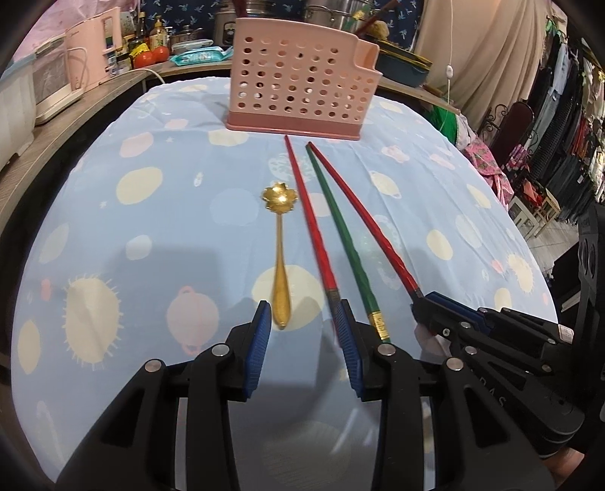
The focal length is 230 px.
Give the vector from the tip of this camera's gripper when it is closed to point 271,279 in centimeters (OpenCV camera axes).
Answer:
(-2.1, -1.2, 2.2)

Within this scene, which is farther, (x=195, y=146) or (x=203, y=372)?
(x=195, y=146)

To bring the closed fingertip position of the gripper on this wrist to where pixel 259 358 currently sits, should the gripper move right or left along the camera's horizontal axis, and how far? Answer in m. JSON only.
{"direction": "left", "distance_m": 0.018}

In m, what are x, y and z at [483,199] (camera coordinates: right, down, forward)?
(0.286, -0.073, 0.282)

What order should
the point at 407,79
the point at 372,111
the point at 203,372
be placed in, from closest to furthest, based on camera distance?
1. the point at 203,372
2. the point at 372,111
3. the point at 407,79

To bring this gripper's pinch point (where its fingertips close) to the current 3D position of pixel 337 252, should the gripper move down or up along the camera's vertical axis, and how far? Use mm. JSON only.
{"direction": "up", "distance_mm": 29}

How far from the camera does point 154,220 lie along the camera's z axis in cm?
16.1

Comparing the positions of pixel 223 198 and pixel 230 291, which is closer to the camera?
pixel 230 291

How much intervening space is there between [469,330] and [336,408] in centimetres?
8.8

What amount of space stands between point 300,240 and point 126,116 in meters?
0.383

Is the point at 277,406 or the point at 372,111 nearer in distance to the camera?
the point at 277,406

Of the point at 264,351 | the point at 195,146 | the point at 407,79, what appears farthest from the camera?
the point at 407,79

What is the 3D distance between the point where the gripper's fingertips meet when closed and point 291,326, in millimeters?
17

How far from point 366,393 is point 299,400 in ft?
0.207

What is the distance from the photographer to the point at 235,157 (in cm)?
22.2

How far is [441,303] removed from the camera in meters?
0.135

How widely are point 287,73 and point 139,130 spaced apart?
0.705 ft

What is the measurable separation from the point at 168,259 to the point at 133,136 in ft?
0.731

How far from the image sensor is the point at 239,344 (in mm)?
83

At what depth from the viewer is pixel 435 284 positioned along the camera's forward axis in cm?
17.2

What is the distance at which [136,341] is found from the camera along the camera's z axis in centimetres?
10.7

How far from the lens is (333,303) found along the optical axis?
14.7 centimetres

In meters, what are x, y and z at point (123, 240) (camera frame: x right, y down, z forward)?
(-0.142, -0.004, 0.145)

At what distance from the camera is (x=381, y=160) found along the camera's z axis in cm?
26.7

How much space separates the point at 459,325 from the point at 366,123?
0.340 m

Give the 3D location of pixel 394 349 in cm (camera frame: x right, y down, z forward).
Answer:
(3.4, 3.9, 7.5)

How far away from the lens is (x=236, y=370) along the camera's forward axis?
2.75 inches
